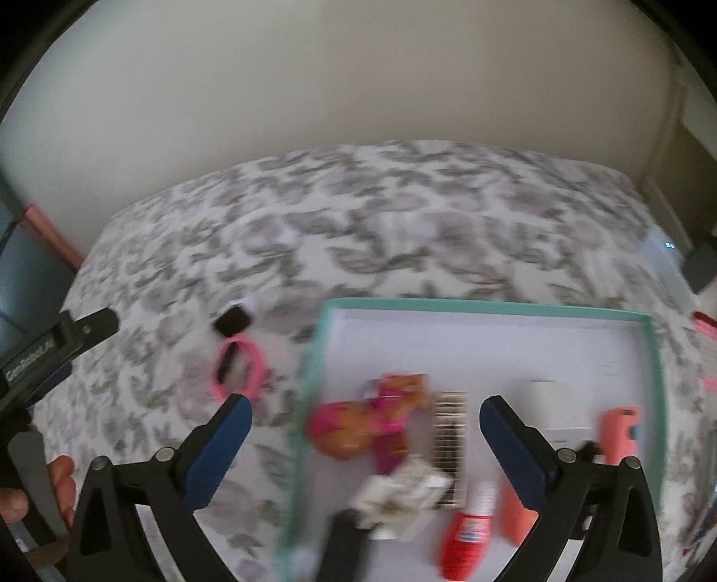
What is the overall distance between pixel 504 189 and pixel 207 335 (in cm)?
36.2

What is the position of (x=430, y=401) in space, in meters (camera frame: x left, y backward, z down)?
(-0.045, -0.177, 0.058)

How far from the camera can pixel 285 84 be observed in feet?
0.998

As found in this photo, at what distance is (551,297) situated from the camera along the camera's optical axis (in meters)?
0.201

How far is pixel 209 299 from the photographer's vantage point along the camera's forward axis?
0.885 feet

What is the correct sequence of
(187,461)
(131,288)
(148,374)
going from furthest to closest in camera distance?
(131,288) > (148,374) > (187,461)

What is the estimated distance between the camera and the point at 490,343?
0.192 metres

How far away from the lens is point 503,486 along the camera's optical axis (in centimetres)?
14.3

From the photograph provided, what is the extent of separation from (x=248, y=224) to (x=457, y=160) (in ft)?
0.913

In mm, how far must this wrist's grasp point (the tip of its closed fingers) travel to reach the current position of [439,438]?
67

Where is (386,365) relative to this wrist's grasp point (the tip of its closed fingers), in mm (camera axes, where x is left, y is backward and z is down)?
(-16, -71, 0)

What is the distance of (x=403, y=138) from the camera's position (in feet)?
1.203

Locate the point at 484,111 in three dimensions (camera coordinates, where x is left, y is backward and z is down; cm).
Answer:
(-17.9, -29.6, -30.3)

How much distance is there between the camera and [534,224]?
0.235m

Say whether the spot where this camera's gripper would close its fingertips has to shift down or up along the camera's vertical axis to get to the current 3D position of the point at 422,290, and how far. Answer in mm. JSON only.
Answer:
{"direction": "up", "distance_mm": 57}

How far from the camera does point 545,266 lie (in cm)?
21.4

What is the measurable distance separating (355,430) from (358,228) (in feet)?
0.628

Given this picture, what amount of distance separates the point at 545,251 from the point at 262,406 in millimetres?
289

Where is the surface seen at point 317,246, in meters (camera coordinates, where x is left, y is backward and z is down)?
(0.047, -0.270, -0.070)

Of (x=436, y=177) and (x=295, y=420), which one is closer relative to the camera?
(x=295, y=420)

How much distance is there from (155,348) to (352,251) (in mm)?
254

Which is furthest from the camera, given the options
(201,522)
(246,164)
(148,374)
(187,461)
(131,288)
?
(246,164)

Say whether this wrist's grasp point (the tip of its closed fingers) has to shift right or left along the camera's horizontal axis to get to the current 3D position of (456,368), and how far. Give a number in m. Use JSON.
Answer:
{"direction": "right", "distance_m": 0.066}

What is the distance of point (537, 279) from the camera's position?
0.691 ft

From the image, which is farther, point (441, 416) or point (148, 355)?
point (148, 355)

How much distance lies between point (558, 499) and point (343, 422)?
12.3cm

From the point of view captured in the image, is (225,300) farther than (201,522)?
Yes
